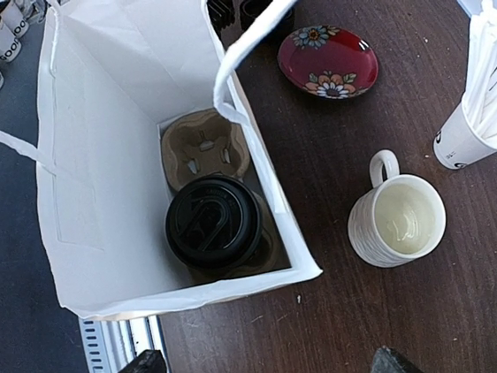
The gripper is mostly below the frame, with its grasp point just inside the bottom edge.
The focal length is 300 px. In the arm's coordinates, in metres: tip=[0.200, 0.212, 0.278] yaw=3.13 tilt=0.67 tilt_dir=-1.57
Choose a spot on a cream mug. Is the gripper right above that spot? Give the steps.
Cream mug: at (398, 220)
Going straight down, the gripper lands at: (271, 310)
Gap right in the picture: about 0.168 m
Gap up in the picture: about 0.106 m
Picture right, in the arm's axes = (cos(yaw), sin(yaw)) = (cos(3.13), sin(3.13)) = (-1.000, 0.012)
Picture up, in the arm's axes = (-sin(yaw), cos(yaw)) = (-0.012, -1.000)
Move = gap right * picture right + gap up * picture up = 0.168 * (-1.000, 0.012) + 0.106 * (-0.012, -1.000) = (-0.169, -0.104) m
Target = tip + move = (0.200, 0.212) + (-0.169, -0.104) = (0.031, 0.108) m
Distance to move = sqrt((-0.169)^2 + (-0.104)^2) = 0.198 m
Lined up (within 0.02 m)? 0.198 >= 0.02, so no
